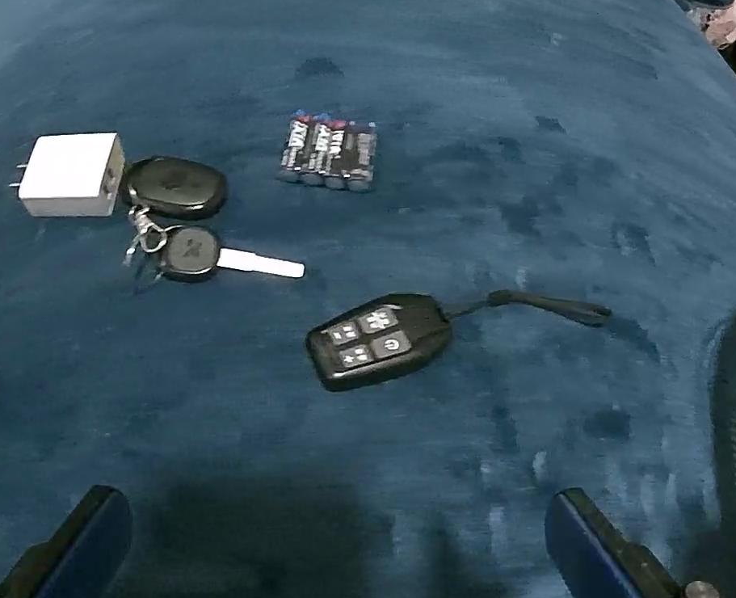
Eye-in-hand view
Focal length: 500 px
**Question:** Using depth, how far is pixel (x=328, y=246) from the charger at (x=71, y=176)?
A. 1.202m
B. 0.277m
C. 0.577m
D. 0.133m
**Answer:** D

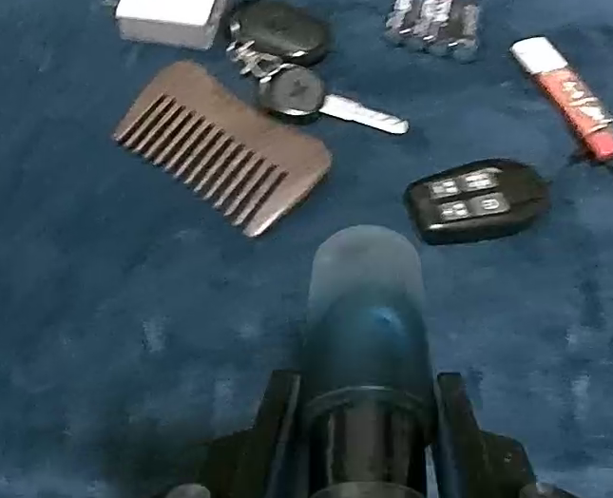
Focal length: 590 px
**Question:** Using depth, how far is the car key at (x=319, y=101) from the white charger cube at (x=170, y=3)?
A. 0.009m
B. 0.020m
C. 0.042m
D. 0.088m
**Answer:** D

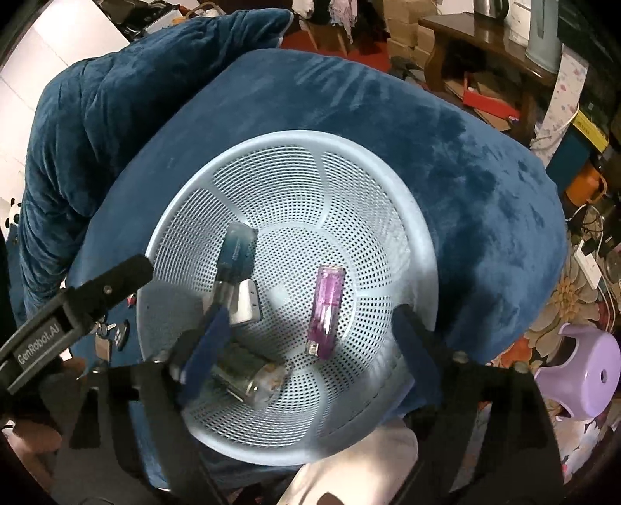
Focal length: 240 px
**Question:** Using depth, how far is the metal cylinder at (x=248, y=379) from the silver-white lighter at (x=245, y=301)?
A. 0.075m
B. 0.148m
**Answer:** A

